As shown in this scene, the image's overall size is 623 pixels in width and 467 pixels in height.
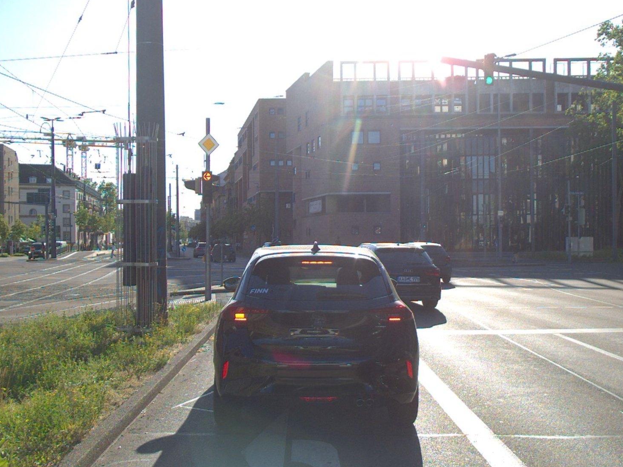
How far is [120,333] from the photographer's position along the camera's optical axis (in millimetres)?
10797

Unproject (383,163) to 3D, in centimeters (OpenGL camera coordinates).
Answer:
(776, 728, -7460)

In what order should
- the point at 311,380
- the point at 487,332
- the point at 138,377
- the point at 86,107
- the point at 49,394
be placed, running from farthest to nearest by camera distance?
the point at 86,107 → the point at 487,332 → the point at 138,377 → the point at 49,394 → the point at 311,380

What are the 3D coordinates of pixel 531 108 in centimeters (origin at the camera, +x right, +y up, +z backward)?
(2531, 1370, -7873)

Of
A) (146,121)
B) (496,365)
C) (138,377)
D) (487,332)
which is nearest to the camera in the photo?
(138,377)

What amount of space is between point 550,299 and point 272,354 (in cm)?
1448

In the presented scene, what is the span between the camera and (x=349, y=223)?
245ft

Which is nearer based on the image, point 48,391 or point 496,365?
point 48,391

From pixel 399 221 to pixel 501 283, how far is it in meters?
49.4

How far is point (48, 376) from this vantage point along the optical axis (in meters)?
7.05

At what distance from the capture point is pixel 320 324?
17.3 feet

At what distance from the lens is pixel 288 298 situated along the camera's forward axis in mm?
5363

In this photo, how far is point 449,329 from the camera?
39.0ft

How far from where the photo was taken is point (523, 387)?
7284 mm

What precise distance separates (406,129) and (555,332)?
64.5 m

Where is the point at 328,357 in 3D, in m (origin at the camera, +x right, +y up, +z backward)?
(0.13, -0.89, -5.17)

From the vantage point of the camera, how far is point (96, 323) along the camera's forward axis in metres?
11.7

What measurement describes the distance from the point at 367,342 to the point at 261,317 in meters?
0.87

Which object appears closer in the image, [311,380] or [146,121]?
[311,380]

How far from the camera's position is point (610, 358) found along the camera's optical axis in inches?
357

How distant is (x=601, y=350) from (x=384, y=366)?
5.61 m

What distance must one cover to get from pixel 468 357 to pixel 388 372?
4140 millimetres

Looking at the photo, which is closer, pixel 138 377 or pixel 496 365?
pixel 138 377
